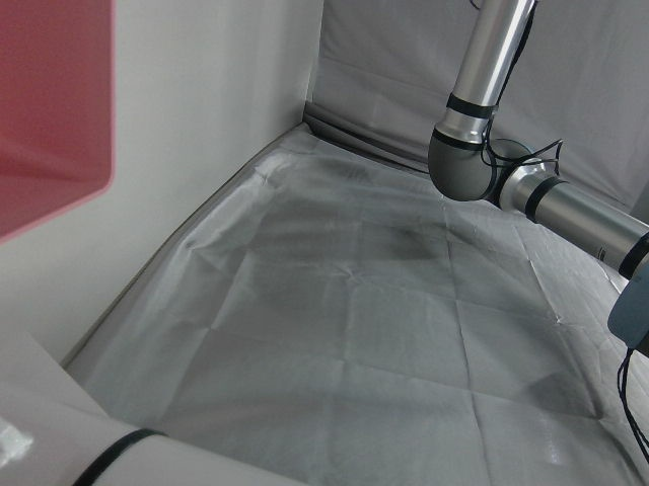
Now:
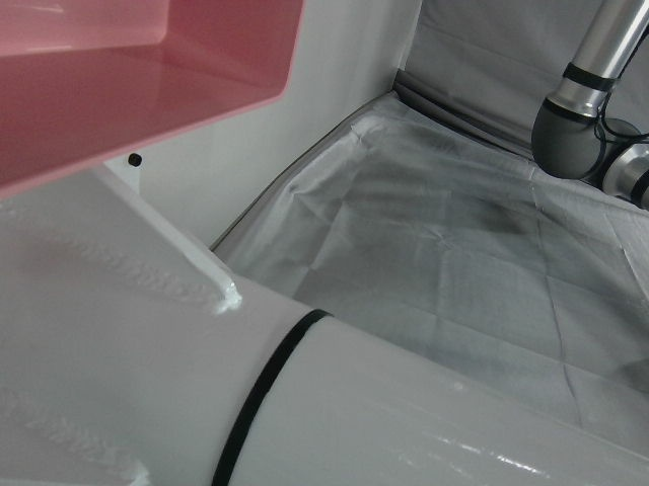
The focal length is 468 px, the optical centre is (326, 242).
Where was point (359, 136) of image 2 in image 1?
[265, 176]
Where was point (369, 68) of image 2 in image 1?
[269, 107]
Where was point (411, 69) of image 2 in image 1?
[318, 100]
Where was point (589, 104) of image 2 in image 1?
[474, 132]
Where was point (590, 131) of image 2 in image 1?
[478, 157]
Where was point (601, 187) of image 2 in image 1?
[499, 206]
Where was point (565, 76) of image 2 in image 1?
[448, 106]
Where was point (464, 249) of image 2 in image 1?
[374, 283]
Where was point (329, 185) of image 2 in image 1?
[232, 234]
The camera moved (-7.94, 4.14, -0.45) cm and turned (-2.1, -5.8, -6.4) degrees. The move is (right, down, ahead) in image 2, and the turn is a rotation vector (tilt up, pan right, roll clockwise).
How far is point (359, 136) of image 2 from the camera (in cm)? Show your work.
Same point in image 1: (265, 176)
Lens distortion: small
Without the rotation = (265, 176) rotated by (2.1, 5.8, 6.4) degrees = (321, 155)
Parallax in x = 321 − 359 = -38 px
Pixels from centre = 321 − 326 = -5 px
Depth = (focal length × move right − pixels from centre × move ahead) ÷ parallax = (468 × (-7.94) − (-5) × (-0.45)) ÷ (-38) = (-3715.92 − 2.25) ÷ (-38) = -3718.17 ÷ (-38) = 97.8 cm
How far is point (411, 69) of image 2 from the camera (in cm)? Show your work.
Same point in image 1: (318, 100)
Lens distortion: small
Without the rotation = (318, 100) rotated by (2.1, 5.8, 6.4) degrees = (383, 83)
Parallax in x = 383 − 411 = -28 px
Pixels from centre = 383 − 326 = 57 px
Depth = (focal length × move right − pixels from centre × move ahead) ÷ parallax = (468 × (-7.94) − 57 × (-0.45)) ÷ (-28) = (-3715.92 − (-25.65)) ÷ (-28) = -3690.27 ÷ (-28) = 131.8 cm
